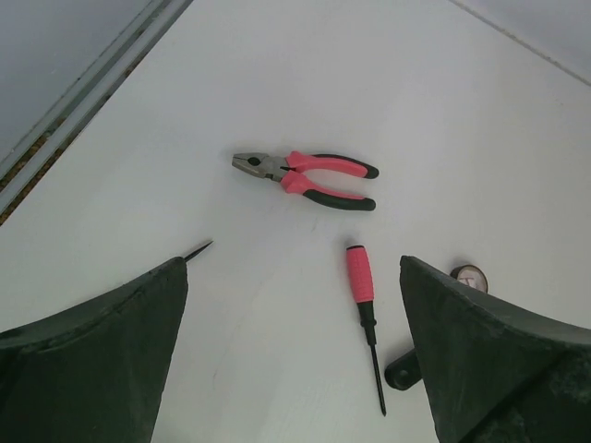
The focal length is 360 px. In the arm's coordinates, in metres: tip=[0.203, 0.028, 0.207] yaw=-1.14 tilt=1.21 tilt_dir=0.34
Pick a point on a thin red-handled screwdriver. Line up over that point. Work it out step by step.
Thin red-handled screwdriver: pixel (357, 262)
Going straight down, the gripper lands at: (245, 308)
Offset right in the picture ≈ 0.106 m
Offset up in the picture ≈ 0.045 m
Picture right, in the arm's axes = (cos(yaw), sin(yaw)) = (cos(-1.14), sin(-1.14)) = (0.418, -0.909)
Picture up, in the arm's axes = (-sin(yaw), cos(yaw)) = (0.909, 0.418)
Move = offset right * picture right + offset up * picture up = 0.106 * (0.418, -0.909) + 0.045 * (0.909, 0.418) = (0.085, -0.078) m
Target = tip + move = (0.203, 0.028) + (0.085, -0.078) = (0.288, -0.050) m
Distance to move = sqrt(0.085^2 + (-0.078)^2) = 0.115 m
Lined up to begin with (within 0.02 m)? 0.115 >= 0.02, so no
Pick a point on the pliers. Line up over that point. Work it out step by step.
Pliers: pixel (283, 170)
Going straight down, the gripper lands at: (245, 308)
Offset right in the picture ≈ 0.032 m
Offset up in the picture ≈ 0.137 m
Picture right, in the arm's axes = (cos(yaw), sin(yaw)) = (cos(-1.14), sin(-1.14)) = (0.418, -0.909)
Picture up, in the arm's axes = (-sin(yaw), cos(yaw)) = (0.909, 0.418)
Move = offset right * picture right + offset up * picture up = 0.032 * (0.418, -0.909) + 0.137 * (0.909, 0.418) = (0.138, 0.028) m
Target = tip + move = (0.203, 0.028) + (0.138, 0.028) = (0.341, 0.056) m
Distance to move = sqrt(0.138^2 + 0.028^2) = 0.141 m
Lined up to begin with (within 0.02 m)? 0.141 >= 0.02, so no
